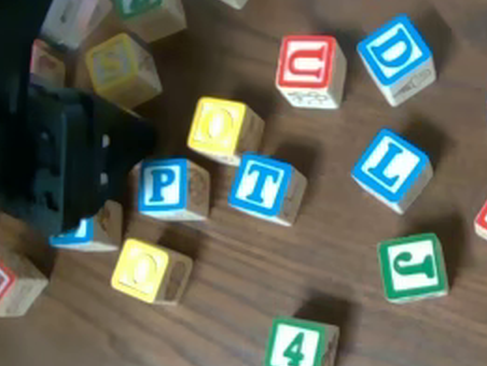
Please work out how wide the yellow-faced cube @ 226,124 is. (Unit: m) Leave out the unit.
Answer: 0.039
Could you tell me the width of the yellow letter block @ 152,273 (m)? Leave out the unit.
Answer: 0.040
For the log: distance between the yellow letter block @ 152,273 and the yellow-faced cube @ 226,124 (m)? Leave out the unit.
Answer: 0.093
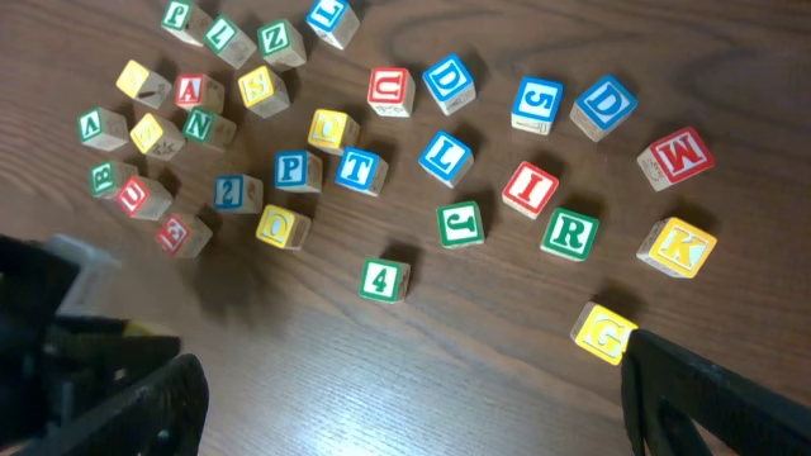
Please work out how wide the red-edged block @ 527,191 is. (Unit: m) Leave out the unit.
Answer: 0.029
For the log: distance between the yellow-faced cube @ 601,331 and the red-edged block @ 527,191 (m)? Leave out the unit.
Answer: 0.106
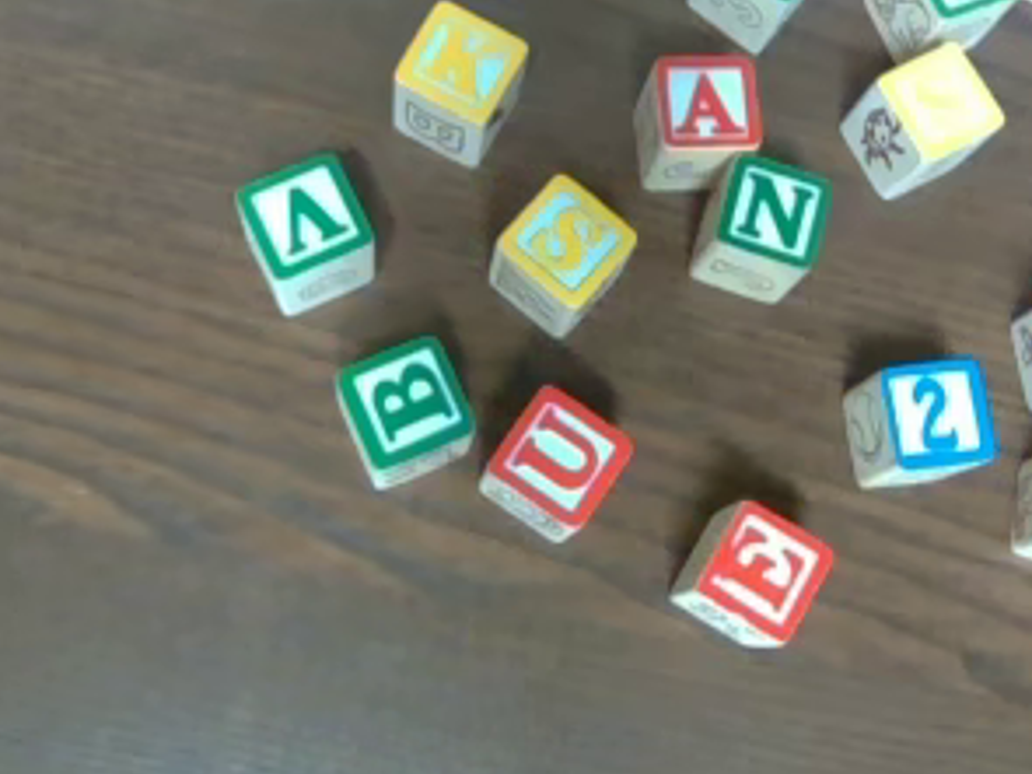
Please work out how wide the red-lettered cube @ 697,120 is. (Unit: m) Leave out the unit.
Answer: 0.037
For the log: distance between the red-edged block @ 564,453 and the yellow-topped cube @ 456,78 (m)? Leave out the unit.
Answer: 0.113
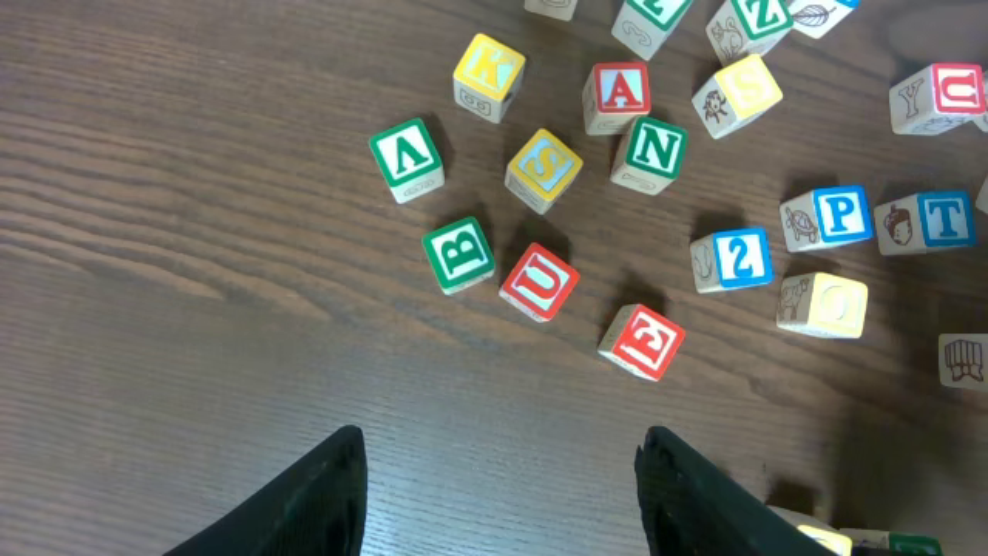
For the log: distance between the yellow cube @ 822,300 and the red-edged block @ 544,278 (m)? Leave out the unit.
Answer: 0.148
